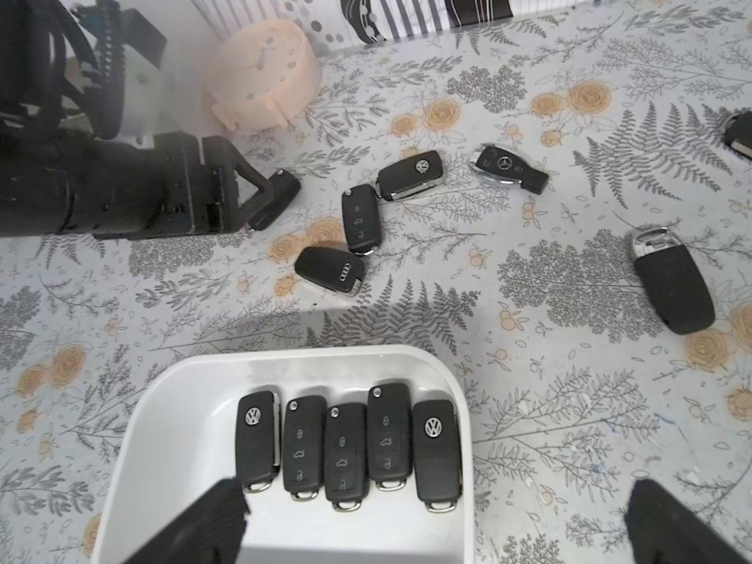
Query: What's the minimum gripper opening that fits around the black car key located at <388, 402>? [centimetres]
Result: 3.2
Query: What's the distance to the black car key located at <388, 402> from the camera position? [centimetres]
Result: 30.2
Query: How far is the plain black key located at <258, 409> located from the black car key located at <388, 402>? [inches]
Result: 4.3
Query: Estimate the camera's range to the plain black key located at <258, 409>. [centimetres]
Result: 32.0
